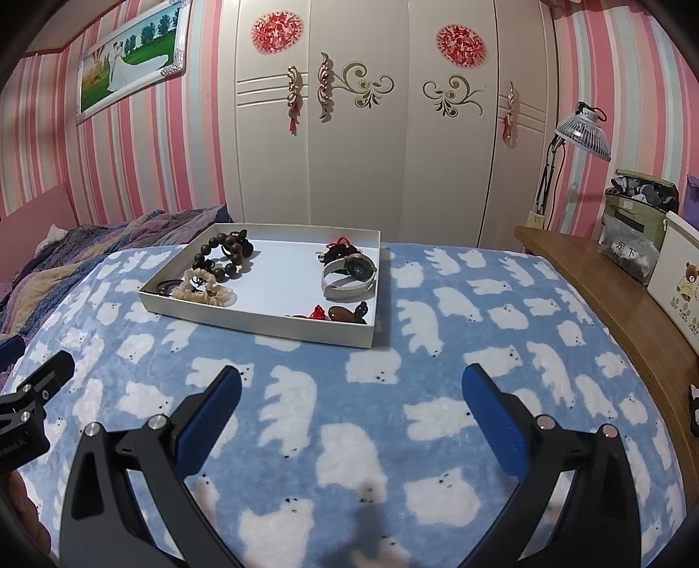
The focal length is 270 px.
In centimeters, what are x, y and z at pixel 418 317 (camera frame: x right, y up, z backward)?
(8.8, -3.9, -33.6)

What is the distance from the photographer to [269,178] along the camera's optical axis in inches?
42.28

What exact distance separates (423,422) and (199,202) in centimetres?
203.6

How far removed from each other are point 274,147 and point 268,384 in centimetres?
104.6

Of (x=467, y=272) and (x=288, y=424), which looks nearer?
(x=288, y=424)

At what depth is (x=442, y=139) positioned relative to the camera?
0.977 metres

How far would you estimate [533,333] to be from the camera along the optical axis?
0.303m

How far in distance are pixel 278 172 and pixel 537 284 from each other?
1.048 metres

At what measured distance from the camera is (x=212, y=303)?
1.054 ft

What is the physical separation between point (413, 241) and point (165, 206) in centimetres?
185.8

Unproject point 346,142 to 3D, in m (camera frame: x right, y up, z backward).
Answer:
(-0.014, 0.598, -0.997)

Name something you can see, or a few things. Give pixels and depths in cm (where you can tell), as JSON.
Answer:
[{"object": "white box", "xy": [677, 280]}, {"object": "cream scrunchie", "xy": [203, 289]}, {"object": "wooden ledge", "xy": [612, 280]}, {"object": "white-strapped watch", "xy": [350, 278], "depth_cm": 40.4}, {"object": "dark bead bracelet", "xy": [223, 258]}, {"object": "storage bag", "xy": [638, 219]}]

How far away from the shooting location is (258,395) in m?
0.235

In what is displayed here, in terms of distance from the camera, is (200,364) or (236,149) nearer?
(200,364)

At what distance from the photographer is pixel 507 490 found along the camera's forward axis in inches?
5.82

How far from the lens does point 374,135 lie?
38.64 inches

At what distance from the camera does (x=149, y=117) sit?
127.1 centimetres

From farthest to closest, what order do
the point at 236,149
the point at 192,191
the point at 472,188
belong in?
the point at 192,191 → the point at 472,188 → the point at 236,149
